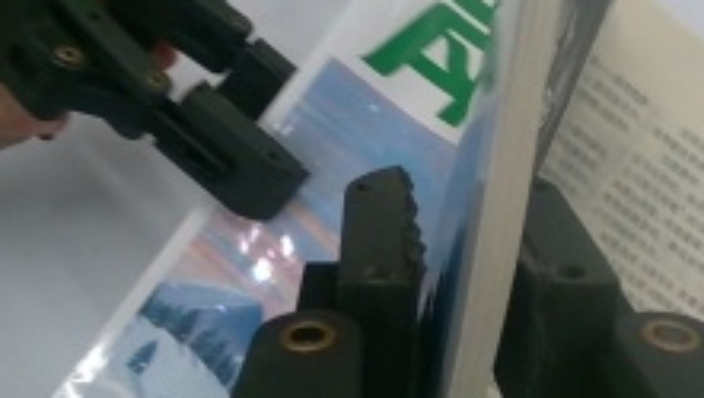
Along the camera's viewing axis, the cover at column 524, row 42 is 7.0cm out.
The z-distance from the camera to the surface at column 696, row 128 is 23.9cm.
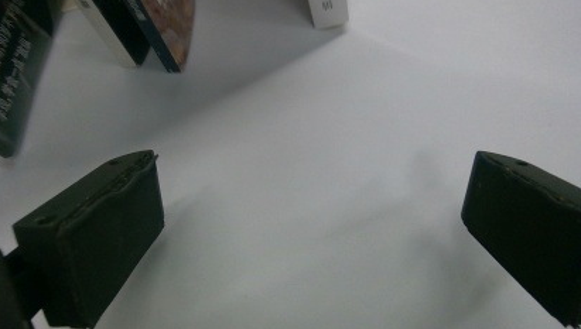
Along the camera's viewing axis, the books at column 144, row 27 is 11.1cm out.
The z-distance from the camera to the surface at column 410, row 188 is 11.5cm.
